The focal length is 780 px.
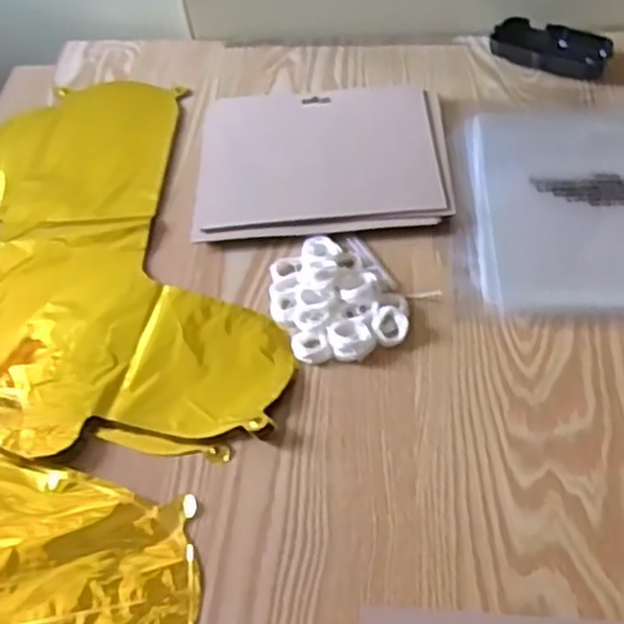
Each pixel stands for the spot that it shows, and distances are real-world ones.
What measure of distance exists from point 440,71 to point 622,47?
180 millimetres

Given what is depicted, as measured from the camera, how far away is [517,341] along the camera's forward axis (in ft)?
1.765

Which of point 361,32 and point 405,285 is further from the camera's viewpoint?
point 361,32

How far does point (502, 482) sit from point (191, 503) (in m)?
0.189

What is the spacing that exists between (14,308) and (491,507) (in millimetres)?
373

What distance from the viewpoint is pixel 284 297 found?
576 millimetres

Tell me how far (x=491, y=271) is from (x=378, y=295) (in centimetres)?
8.8

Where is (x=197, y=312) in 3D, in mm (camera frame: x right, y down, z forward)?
(-84, 0, 577)

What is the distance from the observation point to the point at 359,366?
0.537 metres

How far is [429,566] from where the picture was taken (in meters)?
0.442

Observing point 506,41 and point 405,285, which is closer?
point 405,285

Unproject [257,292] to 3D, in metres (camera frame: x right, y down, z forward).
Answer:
(-0.041, -0.015, 0.589)

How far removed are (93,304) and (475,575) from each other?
334 millimetres

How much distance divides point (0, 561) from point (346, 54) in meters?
0.567

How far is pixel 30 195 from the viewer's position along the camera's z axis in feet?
2.255

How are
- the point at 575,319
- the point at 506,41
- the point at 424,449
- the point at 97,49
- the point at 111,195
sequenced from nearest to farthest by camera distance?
the point at 424,449, the point at 575,319, the point at 111,195, the point at 506,41, the point at 97,49

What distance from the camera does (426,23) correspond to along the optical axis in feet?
2.643

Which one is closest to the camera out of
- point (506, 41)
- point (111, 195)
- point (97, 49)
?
point (111, 195)

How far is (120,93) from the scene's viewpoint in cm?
77.2

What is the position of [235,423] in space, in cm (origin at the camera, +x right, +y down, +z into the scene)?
(-5.0, 7.2, 50.8)

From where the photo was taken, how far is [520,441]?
0.489 metres

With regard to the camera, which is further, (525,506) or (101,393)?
(101,393)

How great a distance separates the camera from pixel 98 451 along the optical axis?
20.21 inches
